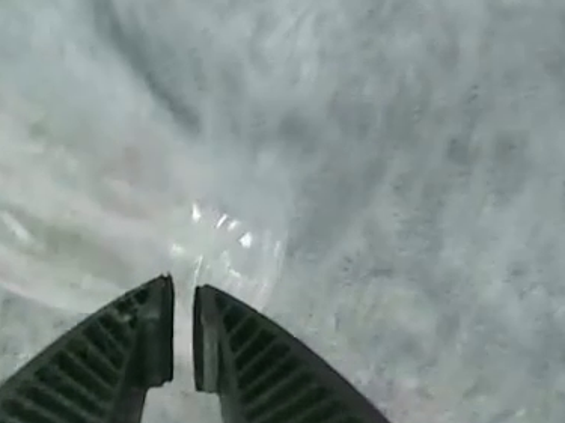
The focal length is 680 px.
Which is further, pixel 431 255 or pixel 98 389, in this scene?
pixel 431 255

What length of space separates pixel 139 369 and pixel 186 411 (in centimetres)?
9.2

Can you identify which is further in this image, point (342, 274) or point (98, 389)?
point (342, 274)

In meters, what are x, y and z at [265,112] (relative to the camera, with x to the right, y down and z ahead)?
(-0.004, -0.022, 0.147)

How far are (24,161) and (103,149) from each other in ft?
0.062

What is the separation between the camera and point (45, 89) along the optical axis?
14.3cm

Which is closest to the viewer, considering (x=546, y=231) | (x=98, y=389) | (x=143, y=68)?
(x=98, y=389)

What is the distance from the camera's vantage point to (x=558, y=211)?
0.523 feet

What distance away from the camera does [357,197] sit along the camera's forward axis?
0.517 ft

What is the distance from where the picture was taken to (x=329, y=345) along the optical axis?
7.08 inches

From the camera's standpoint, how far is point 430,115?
14.7 centimetres

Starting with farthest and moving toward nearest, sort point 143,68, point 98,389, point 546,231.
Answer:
point 546,231
point 143,68
point 98,389

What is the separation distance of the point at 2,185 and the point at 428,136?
0.098 metres

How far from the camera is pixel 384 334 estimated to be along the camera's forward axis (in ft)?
0.584

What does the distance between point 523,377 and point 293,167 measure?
0.283 ft

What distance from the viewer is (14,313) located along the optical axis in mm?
176

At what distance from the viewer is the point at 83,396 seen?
0.322 ft

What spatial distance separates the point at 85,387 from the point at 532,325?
11.9cm

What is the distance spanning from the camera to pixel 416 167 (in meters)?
0.154

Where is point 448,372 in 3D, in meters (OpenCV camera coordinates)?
(0.043, 0.042, 0.184)

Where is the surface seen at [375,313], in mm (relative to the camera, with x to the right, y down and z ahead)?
(23, 26, 174)

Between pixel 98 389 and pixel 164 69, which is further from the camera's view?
pixel 164 69

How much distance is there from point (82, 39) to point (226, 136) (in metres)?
0.037
